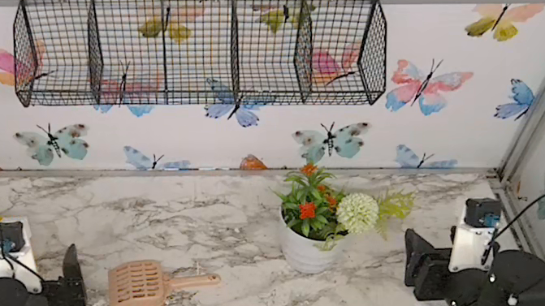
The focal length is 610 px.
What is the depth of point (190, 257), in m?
1.11
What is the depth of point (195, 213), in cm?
117.5
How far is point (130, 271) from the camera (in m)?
1.06
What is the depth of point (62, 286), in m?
0.73
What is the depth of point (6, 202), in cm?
119.2
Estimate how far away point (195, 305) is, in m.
1.04
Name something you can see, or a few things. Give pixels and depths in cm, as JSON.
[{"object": "artificial green flower plant", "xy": [313, 212], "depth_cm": 96.7}]
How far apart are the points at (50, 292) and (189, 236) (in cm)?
43.6
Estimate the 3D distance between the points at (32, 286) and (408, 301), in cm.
65.1
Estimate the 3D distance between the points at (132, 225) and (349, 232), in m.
0.40
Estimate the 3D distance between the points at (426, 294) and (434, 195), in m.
0.49
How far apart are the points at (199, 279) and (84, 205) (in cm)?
27.9
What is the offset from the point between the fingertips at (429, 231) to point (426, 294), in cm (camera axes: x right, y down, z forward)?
-3.0, 7.9, -6.6
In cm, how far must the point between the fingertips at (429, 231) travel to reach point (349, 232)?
15.2
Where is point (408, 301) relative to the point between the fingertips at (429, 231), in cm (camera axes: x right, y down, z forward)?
4.8, 12.0, 21.4
